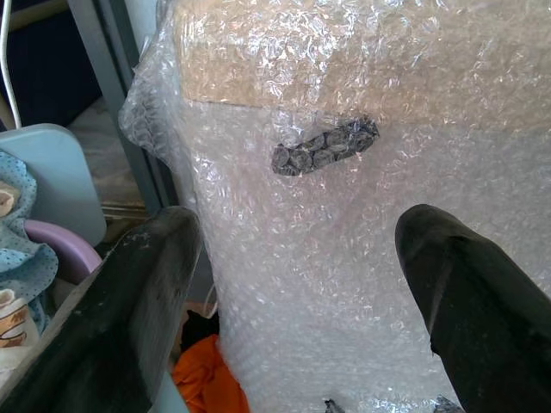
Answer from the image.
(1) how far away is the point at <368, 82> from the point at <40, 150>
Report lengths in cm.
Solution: Around 41.8 centimeters.
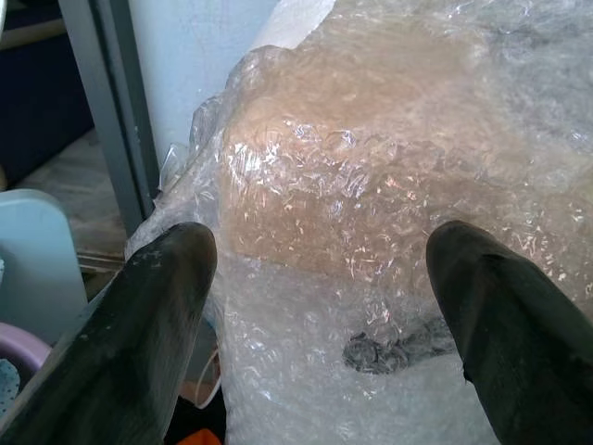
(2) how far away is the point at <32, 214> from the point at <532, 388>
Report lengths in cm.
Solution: Around 42.7 centimeters.
